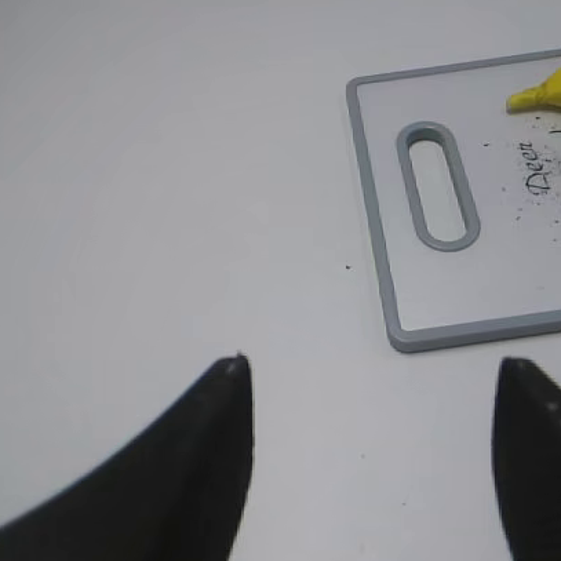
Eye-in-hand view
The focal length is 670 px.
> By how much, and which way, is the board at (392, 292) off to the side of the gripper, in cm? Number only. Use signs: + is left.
-1.4
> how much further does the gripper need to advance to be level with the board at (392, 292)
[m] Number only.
0.254
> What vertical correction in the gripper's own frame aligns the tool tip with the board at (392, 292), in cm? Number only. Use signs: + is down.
10.0
